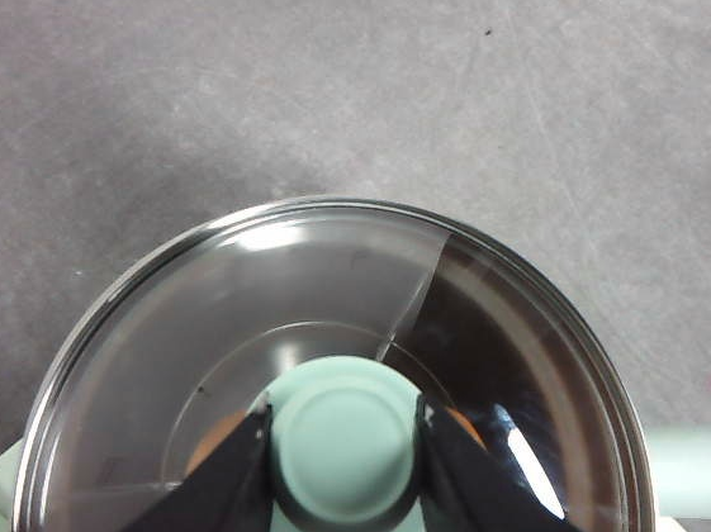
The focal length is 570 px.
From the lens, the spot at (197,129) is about 347 millimeters away.
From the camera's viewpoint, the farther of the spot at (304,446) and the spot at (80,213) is the spot at (80,213).
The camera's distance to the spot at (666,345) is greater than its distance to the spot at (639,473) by 175 millimeters.
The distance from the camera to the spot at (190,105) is 353 millimeters.
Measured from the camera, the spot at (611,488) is 153 millimeters away.
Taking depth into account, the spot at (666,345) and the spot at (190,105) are 310 millimeters apart.
